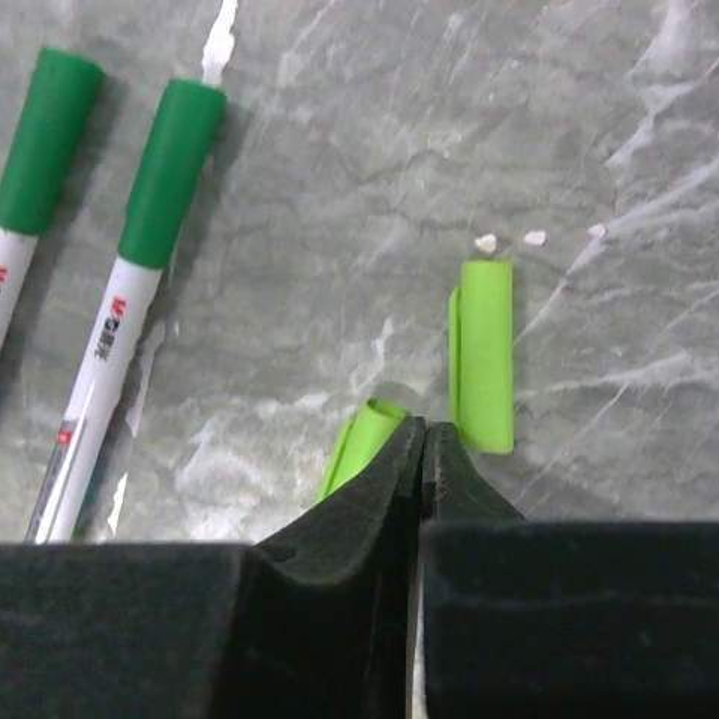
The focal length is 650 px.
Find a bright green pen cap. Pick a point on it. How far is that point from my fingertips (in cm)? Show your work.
Where the fingertips would meet: pixel (428, 438), depth ≈ 14.9 cm
Bright green pen cap: pixel (65, 83), depth ≈ 13.7 cm
Ahead = object depth - fingertip depth = 13.7 - 14.9 = -1.2 cm
Right of the fingertips ≈ -7.7 cm
Down from the fingertips ≈ -7.7 cm
Total distance = √(ahead² + right² + down²) = √((-1.2)² + (-7.7)² + (-7.7)²) = 11.0 cm
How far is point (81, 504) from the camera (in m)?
0.169
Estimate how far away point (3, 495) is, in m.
0.171
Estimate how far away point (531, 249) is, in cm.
14.4
